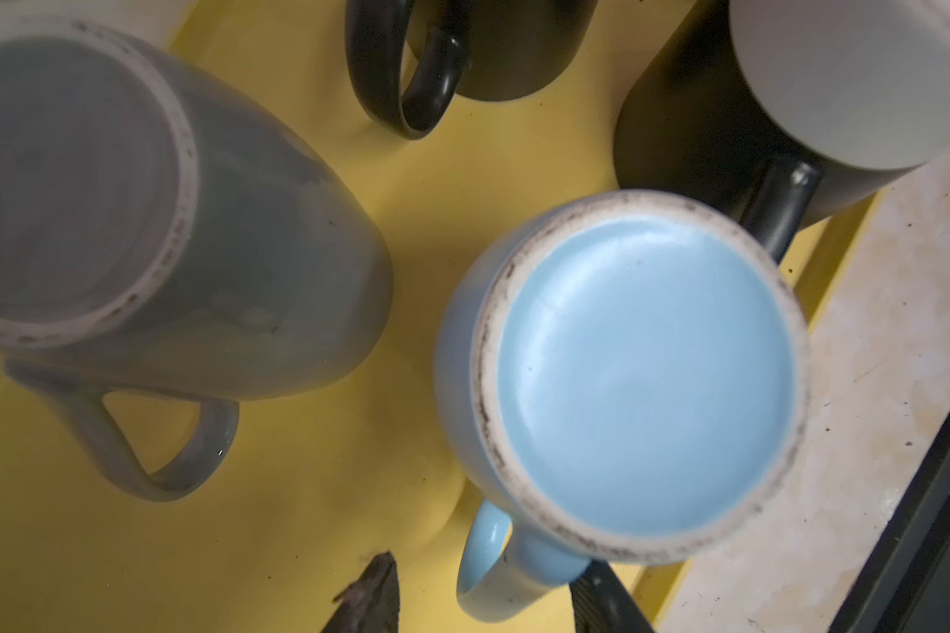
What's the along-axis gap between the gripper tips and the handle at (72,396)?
0.9 centimeters.
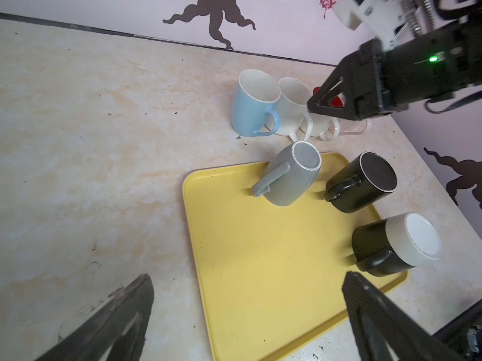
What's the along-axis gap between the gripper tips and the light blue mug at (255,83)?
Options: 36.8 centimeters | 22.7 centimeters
36.8 centimeters
